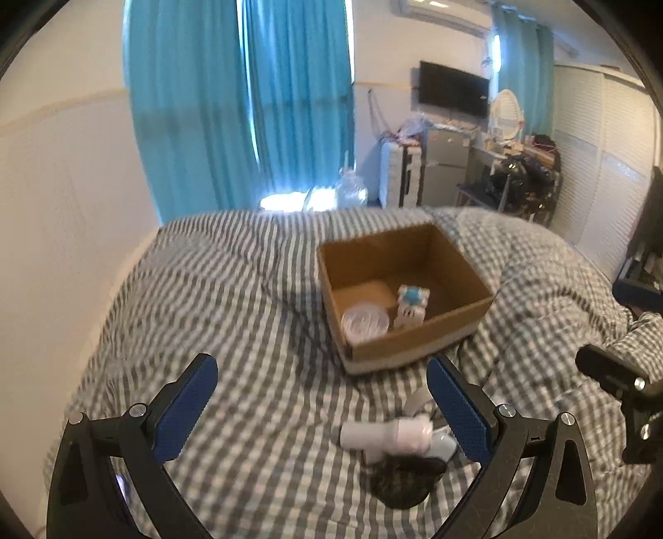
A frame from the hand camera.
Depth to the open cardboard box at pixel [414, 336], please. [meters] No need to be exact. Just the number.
0.29
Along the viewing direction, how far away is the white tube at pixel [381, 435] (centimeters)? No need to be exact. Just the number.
23
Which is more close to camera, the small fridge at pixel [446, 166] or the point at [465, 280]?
point at [465, 280]
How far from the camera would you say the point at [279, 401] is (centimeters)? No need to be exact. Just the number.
27
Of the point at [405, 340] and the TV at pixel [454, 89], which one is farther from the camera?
TV at pixel [454, 89]
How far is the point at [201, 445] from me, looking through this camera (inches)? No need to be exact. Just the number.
8
